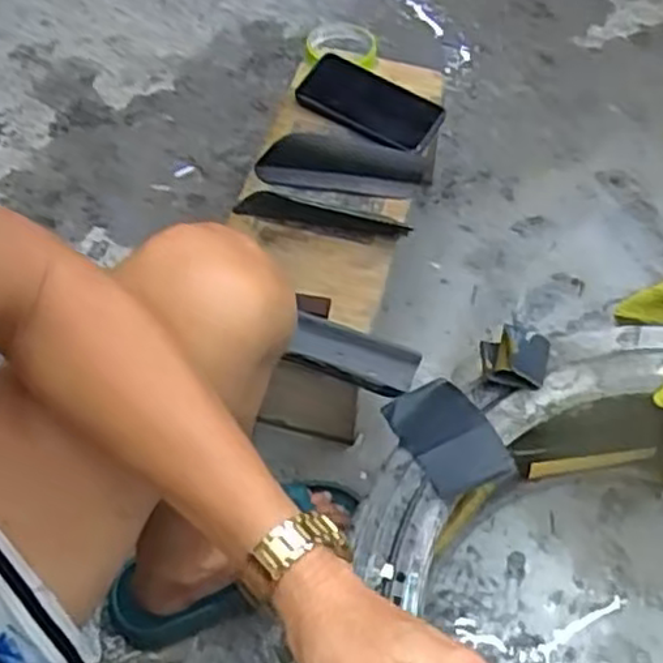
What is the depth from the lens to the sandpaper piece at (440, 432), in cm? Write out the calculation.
Opposite edges: (416, 388), (479, 486)
Physical span across the line of sight ~ 9.9 cm
Apparent span = sqrt((479 - 416)**2 + (486 - 388)**2) = 117 px
Focal length ~ 830 px
Depth = focal length * physical span / apparent span = 830 * 9.9 / 117 = 70.2 cm
